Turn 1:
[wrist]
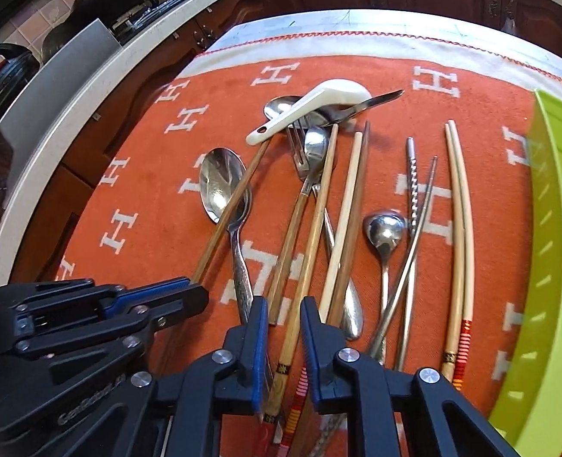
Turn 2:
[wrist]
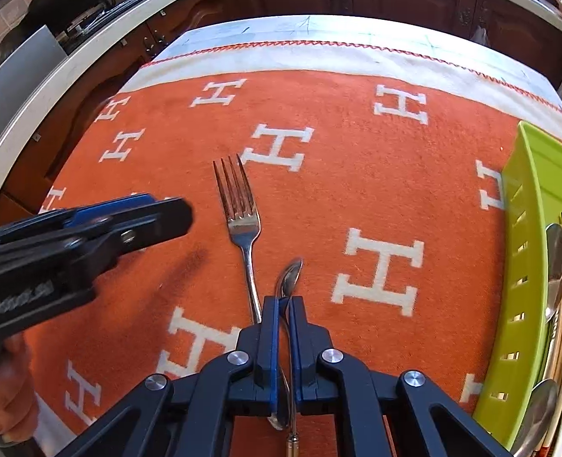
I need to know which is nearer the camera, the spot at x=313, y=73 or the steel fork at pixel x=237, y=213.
steel fork at pixel x=237, y=213
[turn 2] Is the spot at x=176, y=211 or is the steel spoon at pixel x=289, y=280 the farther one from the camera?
steel spoon at pixel x=289, y=280
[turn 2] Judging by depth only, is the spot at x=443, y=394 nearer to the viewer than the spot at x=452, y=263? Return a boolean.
True
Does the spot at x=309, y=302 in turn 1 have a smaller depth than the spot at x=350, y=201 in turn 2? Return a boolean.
True
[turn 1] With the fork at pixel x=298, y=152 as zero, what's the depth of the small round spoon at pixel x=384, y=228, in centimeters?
-4.1
